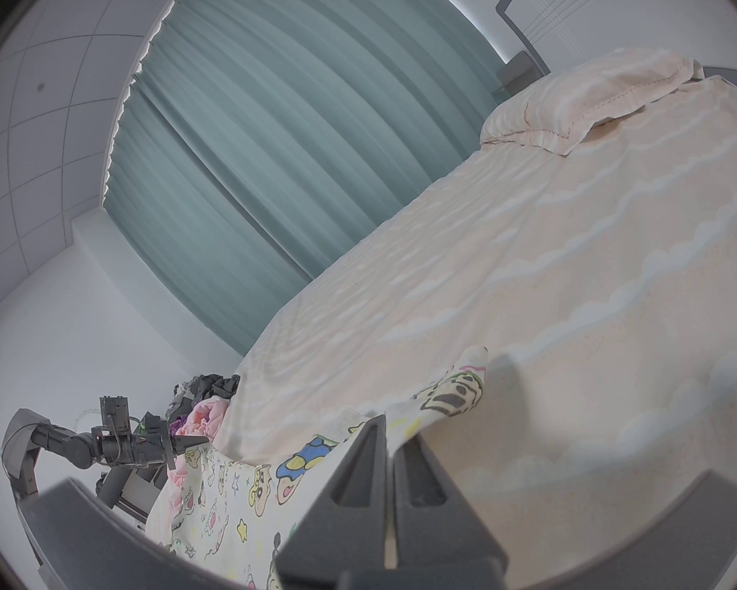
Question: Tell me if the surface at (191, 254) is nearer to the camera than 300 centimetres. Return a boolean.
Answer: True

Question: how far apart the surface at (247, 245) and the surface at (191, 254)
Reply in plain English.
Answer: It's about 68 centimetres.

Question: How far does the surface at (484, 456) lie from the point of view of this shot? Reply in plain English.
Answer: It's 10 centimetres away.

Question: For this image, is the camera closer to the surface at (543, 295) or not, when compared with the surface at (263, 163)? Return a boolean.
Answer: True

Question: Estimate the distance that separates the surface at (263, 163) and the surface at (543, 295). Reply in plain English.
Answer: Looks like 160 centimetres.

